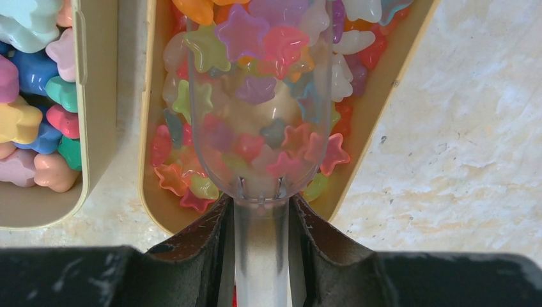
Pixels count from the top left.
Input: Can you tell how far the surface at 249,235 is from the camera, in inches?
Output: 4.7
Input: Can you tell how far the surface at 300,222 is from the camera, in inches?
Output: 3.8
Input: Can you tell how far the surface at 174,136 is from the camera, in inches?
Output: 5.5
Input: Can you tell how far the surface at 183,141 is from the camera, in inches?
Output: 5.5
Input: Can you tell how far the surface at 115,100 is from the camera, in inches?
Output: 5.4
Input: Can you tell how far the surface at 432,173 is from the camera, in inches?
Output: 7.9
